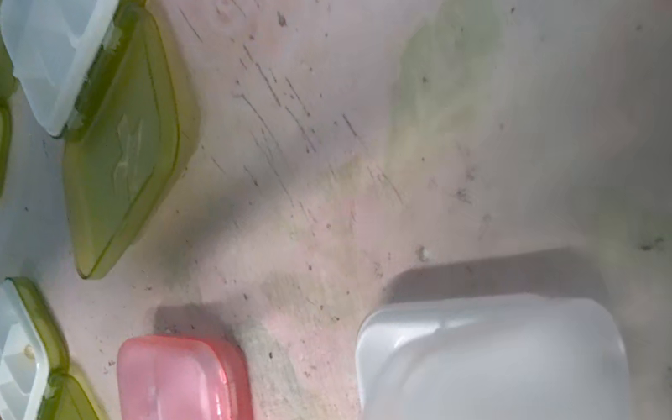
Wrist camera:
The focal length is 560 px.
The depth of the spot at (297, 391) is 20 centimetres.
Of the spot at (497, 212) and the spot at (366, 40), the shallower in depth is the spot at (497, 212).
The estimated depth of the spot at (413, 275) from the camera is 17 centimetres.
